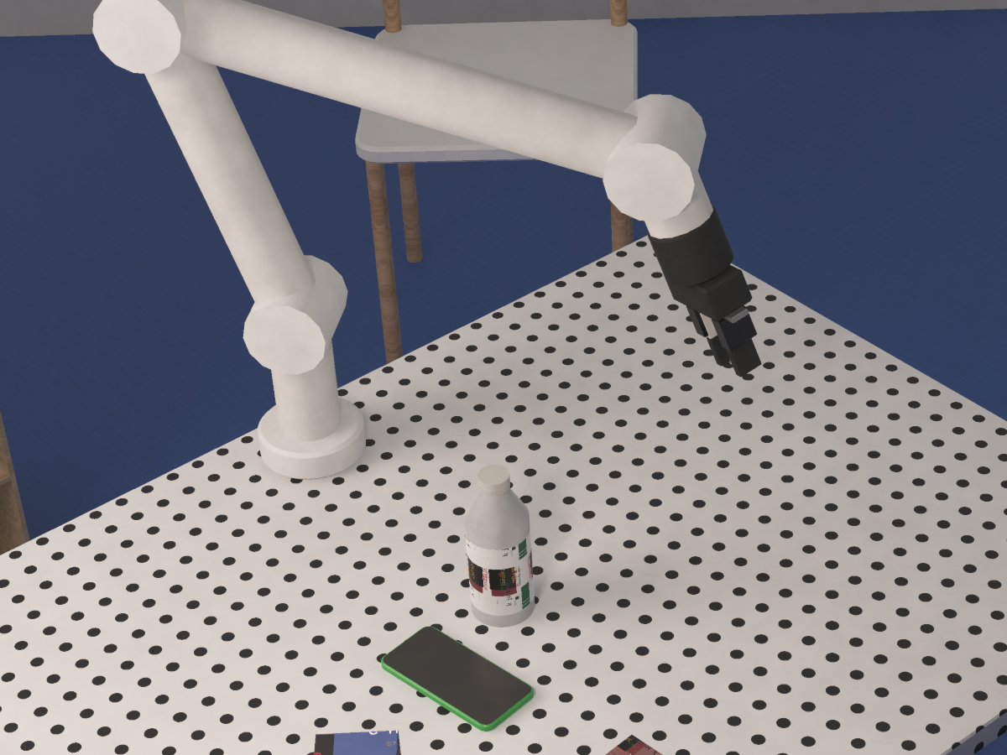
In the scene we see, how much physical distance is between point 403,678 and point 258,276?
434 millimetres

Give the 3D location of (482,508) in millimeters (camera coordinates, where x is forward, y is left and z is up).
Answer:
(2129, 20, -122)

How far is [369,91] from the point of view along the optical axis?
2136 millimetres

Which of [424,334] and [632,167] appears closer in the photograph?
[632,167]

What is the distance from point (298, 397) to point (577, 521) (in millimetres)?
316

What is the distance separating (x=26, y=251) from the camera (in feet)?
13.86

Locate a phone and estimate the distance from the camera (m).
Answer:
(457, 678), 2.129 m

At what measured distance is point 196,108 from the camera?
2179mm

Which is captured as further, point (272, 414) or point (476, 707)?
point (272, 414)

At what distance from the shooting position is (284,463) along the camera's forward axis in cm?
238.7

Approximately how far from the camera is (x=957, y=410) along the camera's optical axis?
2.43 metres

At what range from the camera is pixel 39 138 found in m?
4.56

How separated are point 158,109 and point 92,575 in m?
2.48

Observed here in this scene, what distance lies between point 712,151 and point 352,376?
0.95 m

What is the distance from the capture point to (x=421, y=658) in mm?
2153

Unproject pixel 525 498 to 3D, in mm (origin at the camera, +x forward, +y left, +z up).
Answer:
(2351, -23, -124)

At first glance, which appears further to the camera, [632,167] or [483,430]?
[483,430]

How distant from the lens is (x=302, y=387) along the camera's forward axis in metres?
2.35
